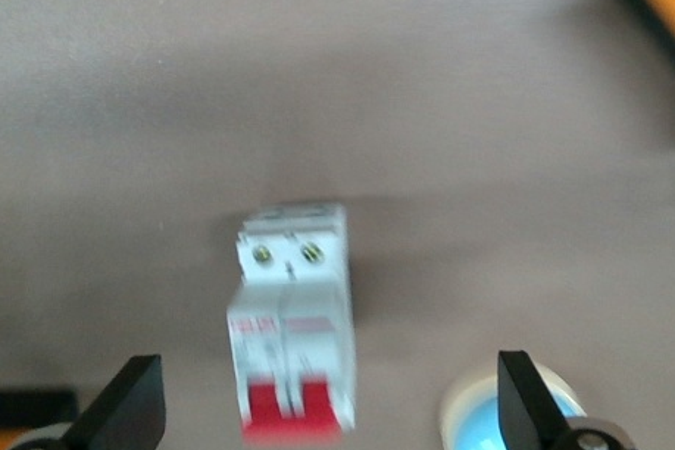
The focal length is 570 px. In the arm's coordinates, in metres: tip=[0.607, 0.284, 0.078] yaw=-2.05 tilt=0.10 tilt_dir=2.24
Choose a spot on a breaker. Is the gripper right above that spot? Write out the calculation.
Breaker: at (291, 333)
Where the gripper would land: (337, 324)
Error right in the image ≈ -0.015 m
Error up in the image ≈ -0.002 m
Image right, in the arm's axes = (cos(yaw), sin(yaw)) = (cos(-2.05), sin(-2.05)) = (-0.461, -0.887)
Image up, in the arm's axes = (-sin(yaw), cos(yaw)) = (0.887, -0.461)
Move = error right × image right + error up × image up = -0.015 × (-0.461, -0.887) + (-0.002) × (0.887, -0.461) = (0.005, 0.014) m
Target = tip + move = (0.607, 0.284) + (0.005, 0.014) = (0.612, 0.298) m
Distance to move = √(0.005² + 0.014²) = 0.015 m
Lined up (within 0.02 m)? 0.015 < 0.02, so yes
